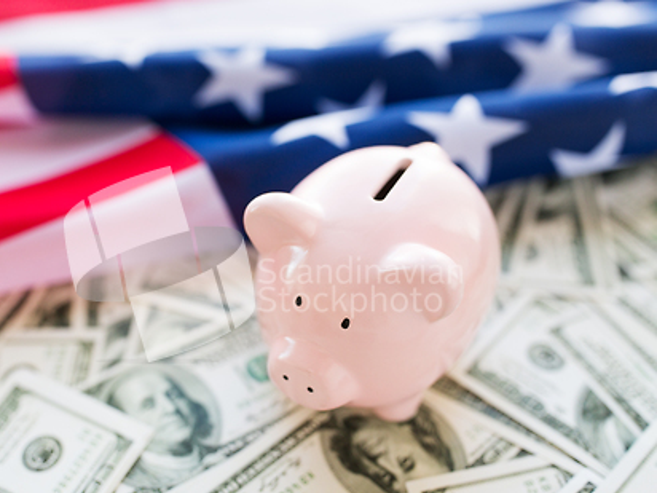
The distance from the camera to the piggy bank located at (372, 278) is 10.8 in.
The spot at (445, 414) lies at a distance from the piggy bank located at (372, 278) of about 3.9 in.
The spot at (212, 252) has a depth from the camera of 14.1 in.
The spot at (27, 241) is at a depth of 14.9 in.
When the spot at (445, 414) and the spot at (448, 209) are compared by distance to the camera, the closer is the spot at (448, 209).
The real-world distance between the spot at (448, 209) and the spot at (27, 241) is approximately 8.0 in.
